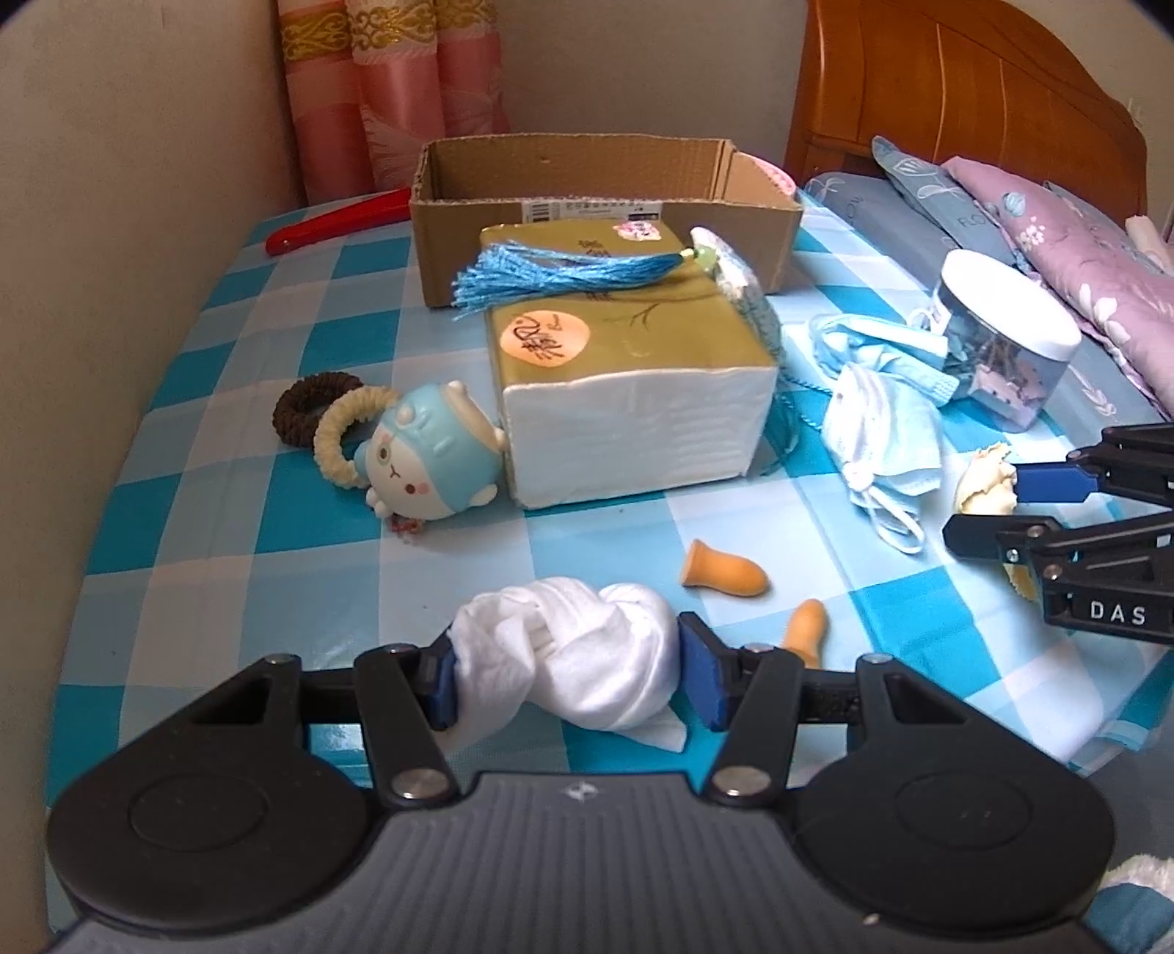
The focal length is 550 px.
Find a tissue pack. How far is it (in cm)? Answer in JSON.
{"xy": [642, 389], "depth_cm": 17.1}
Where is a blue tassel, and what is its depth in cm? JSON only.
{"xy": [507, 273], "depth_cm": 19.6}
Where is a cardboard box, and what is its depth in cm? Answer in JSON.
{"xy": [475, 183], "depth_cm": 35.3}
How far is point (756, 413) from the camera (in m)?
0.19
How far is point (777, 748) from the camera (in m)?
0.07
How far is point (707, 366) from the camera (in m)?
0.17
